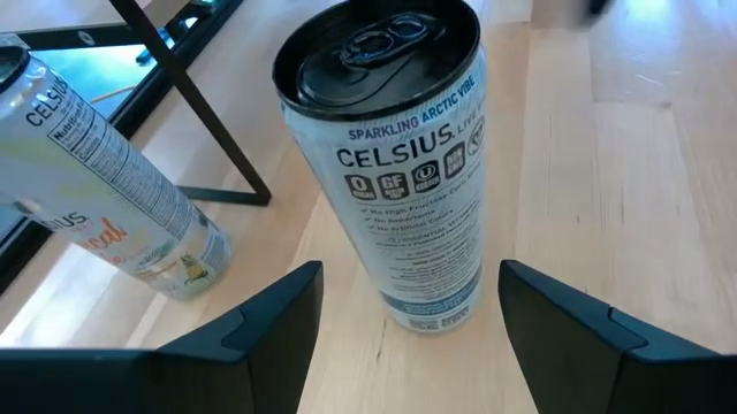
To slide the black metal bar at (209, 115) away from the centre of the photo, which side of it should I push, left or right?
right
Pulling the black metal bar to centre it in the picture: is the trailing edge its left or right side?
left
